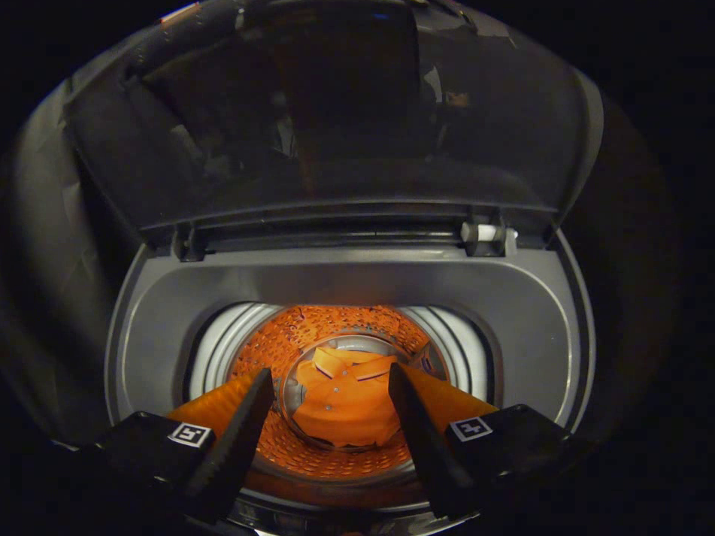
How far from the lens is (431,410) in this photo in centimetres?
8.8

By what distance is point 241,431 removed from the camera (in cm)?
6.9

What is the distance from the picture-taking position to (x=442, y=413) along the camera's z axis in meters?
0.084

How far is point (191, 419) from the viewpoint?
0.065 metres

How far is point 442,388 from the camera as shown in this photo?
0.109 metres

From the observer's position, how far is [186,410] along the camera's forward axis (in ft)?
0.232
